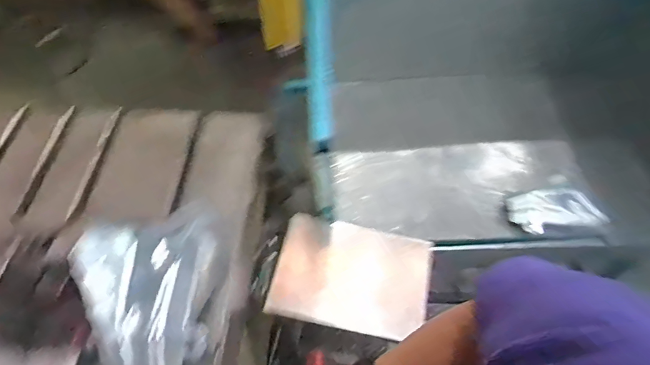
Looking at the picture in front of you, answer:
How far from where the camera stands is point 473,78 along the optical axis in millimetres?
1334

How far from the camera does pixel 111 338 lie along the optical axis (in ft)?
1.692

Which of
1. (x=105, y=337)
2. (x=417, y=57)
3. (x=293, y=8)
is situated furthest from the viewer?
(x=417, y=57)

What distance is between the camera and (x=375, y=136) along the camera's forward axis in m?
1.761

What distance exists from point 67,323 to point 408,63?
49.70 inches

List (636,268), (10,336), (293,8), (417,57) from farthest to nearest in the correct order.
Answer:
1. (417,57)
2. (636,268)
3. (293,8)
4. (10,336)

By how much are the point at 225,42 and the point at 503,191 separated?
185.5cm

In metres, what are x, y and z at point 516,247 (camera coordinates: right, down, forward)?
(0.493, 0.167, 1.070)

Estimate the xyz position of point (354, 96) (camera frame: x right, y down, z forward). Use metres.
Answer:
(0.121, -0.348, 1.689)

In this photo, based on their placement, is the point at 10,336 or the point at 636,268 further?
the point at 636,268

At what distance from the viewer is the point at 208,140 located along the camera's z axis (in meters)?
0.816

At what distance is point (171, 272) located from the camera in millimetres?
553

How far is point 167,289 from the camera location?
546 mm

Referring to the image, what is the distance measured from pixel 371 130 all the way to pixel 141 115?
1107 millimetres

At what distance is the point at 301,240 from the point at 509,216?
23.77 inches

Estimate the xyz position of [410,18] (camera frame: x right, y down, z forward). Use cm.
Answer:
(27.8, -53.5, 135.6)

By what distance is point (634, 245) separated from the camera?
0.984 meters

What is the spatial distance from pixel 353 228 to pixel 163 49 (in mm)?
2005

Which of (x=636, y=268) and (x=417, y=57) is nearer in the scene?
(x=636, y=268)

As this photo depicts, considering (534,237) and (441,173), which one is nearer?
(534,237)

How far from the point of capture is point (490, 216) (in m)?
1.169

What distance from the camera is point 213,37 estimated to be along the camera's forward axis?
2.397 metres

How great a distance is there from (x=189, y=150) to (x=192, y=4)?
1.791 meters
